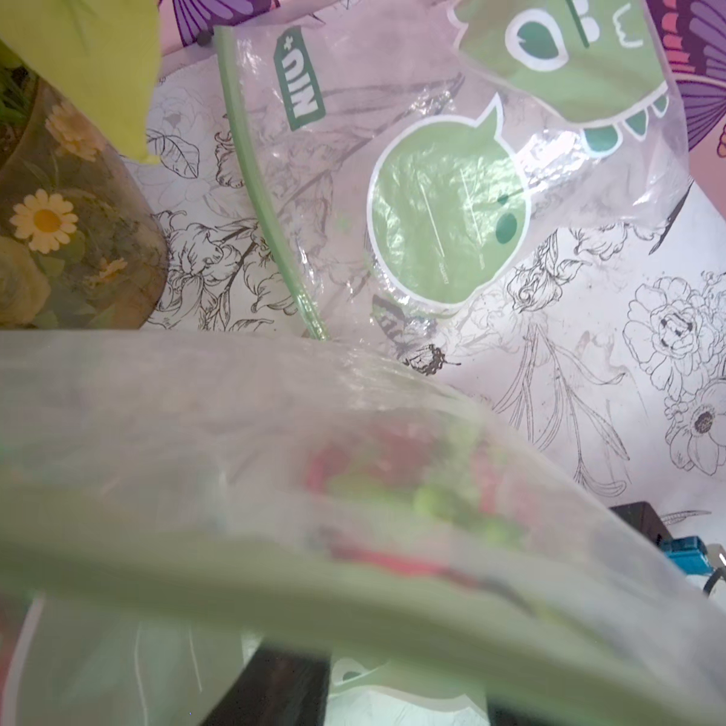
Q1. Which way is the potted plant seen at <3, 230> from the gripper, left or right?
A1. left

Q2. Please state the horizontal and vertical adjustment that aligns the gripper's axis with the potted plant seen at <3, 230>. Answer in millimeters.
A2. 174 mm left, 54 mm up

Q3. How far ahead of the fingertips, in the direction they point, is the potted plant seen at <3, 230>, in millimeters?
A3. 115 mm

